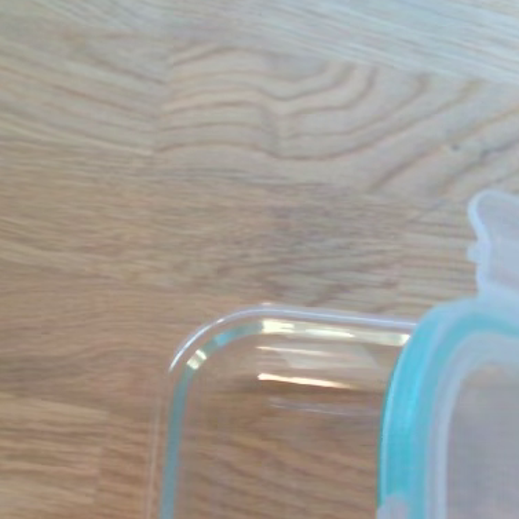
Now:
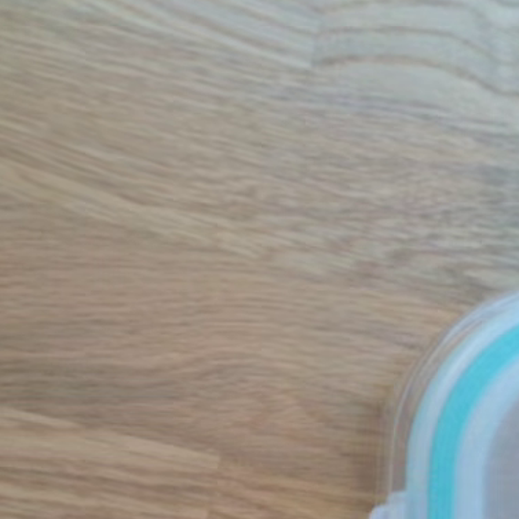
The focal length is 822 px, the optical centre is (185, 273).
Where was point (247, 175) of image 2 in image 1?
[115, 226]
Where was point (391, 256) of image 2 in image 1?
[215, 270]
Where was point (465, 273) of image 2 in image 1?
[266, 277]
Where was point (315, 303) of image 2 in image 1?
[166, 305]
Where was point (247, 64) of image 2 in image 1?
[111, 155]
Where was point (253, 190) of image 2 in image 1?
[121, 235]
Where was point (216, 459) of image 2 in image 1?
[105, 412]
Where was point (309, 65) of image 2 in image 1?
[151, 152]
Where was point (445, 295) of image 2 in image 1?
[253, 293]
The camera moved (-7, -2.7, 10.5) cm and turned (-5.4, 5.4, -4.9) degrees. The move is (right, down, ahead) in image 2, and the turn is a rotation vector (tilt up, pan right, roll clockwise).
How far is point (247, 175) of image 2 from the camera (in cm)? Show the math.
Same point in image 1: (115, 226)
Lens distortion: small
Without the rotation = (115, 226) rotated by (5.4, -5.4, 4.9) degrees = (43, 137)
Shift in x = 43 - 247 = -204 px
Pixels from centre = 43 - 185 = -142 px
Depth = (focal length · move right - pixels from centre · move ahead) / shift = (822 · (-7) - (-142) · 10.5) / (-204) = (-5754 - (-1491)) / (-204) = -4263 / (-204) = 20.9 cm
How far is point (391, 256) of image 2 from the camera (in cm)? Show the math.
Same point in image 1: (215, 270)
Lens distortion: small
Without the rotation = (215, 270) rotated by (5.4, -5.4, 4.9) degrees = (141, 192)
Shift in x = 141 - 391 = -250 px
Pixels from centre = 141 - 185 = -44 px
Depth = (focal length · move right - pixels from centre · move ahead) / shift = (822 · (-7) - (-44) · 10.5) / (-250) = (-5754 - (-462)) / (-250) = -5292 / (-250) = 21.2 cm
